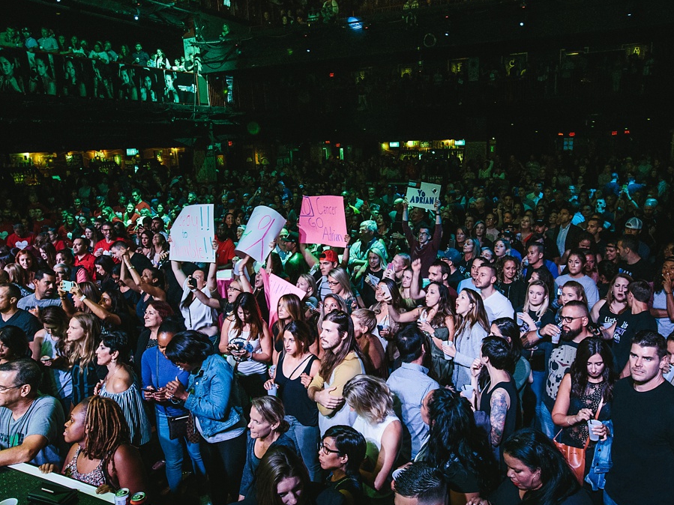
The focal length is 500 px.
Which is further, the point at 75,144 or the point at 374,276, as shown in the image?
the point at 75,144

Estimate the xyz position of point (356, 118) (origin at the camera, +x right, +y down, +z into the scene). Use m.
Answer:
(0.89, -5.93, 22.20)

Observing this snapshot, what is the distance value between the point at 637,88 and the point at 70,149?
20173 millimetres

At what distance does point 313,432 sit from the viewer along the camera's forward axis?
369cm

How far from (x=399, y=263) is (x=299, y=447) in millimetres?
2904

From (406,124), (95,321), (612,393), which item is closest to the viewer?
(612,393)

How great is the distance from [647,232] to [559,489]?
302 inches

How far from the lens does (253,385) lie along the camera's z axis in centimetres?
486

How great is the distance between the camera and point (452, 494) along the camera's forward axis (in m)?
3.24

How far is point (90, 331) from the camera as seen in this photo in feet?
14.7

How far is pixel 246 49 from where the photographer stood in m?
21.4

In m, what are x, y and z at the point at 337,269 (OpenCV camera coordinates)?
(0.01, 0.19, 5.45)

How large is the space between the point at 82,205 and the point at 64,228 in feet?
15.3

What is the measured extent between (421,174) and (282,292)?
14982 millimetres

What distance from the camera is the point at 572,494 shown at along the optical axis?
232 centimetres

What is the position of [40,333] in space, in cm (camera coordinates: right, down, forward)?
(-282, 78, 491)

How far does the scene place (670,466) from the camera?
255 cm

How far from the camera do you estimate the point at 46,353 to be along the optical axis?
481 centimetres

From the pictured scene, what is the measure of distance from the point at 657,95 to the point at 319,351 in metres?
17.8

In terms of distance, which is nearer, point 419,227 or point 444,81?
point 419,227

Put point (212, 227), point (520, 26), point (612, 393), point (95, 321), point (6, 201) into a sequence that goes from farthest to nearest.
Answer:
point (520, 26) > point (6, 201) > point (212, 227) > point (95, 321) > point (612, 393)

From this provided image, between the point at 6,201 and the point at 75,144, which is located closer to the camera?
the point at 6,201

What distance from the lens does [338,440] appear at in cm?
270
